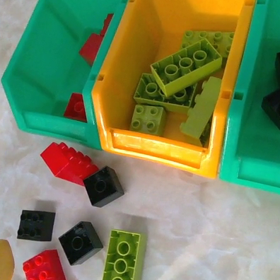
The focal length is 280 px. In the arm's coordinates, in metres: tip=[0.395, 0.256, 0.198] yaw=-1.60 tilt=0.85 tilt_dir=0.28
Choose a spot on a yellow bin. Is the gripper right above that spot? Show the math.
Yellow bin: pixel (155, 145)
Where the gripper would land: (213, 251)
Error right in the picture: about -0.041 m
Error up in the picture: about 0.093 m
Picture right, in the arm's axes = (cos(yaw), sin(yaw)) = (cos(-1.60), sin(-1.60)) = (-0.029, -1.000)
Picture up, in the arm's axes = (-sin(yaw), cos(yaw)) = (1.000, -0.029)
Move = error right * picture right + error up * picture up = -0.041 * (-0.029, -1.000) + 0.093 * (1.000, -0.029) = (0.094, 0.038) m
New position = tip + move = (0.395, 0.256) + (0.094, 0.038) = (0.489, 0.294) m
Distance to move = sqrt(0.094^2 + 0.038^2) = 0.101 m
Lined up (within 0.02 m)? 0.101 >= 0.02, so no
